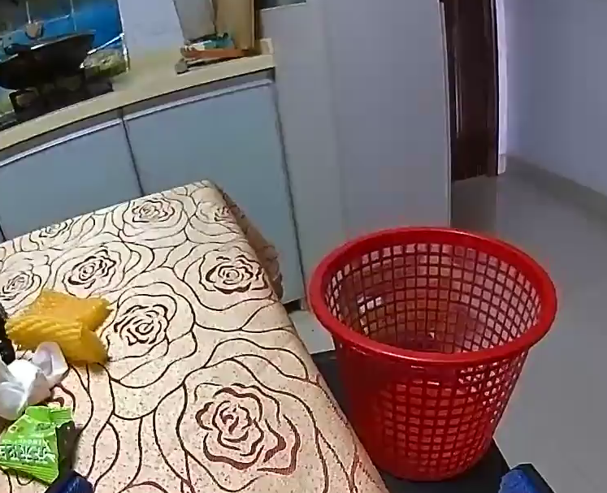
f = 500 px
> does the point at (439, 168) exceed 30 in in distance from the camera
yes
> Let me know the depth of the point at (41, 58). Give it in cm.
The camera is 109 cm from the point at (41, 58).
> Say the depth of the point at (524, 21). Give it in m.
About 2.03 m from the camera.
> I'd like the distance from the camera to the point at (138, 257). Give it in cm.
About 51 cm.
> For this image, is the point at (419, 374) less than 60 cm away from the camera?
yes
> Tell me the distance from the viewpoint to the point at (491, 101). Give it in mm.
Maybe 2311 mm.
